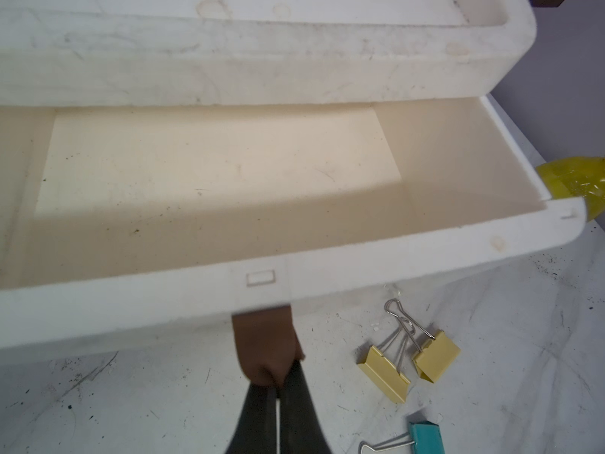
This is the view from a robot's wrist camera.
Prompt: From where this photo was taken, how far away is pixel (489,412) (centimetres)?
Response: 30.2 centimeters

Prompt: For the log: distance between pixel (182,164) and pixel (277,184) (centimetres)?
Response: 5.4 centimeters

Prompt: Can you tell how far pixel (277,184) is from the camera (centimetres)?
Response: 14.7 centimeters

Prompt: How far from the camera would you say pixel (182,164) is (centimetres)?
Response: 13.6 centimeters

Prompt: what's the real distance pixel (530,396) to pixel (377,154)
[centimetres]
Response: 34.4 centimeters

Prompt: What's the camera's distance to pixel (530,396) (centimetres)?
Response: 31.8 centimeters

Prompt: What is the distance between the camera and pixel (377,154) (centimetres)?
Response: 17.3 centimeters

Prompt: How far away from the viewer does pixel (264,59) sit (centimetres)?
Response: 8.6 centimeters

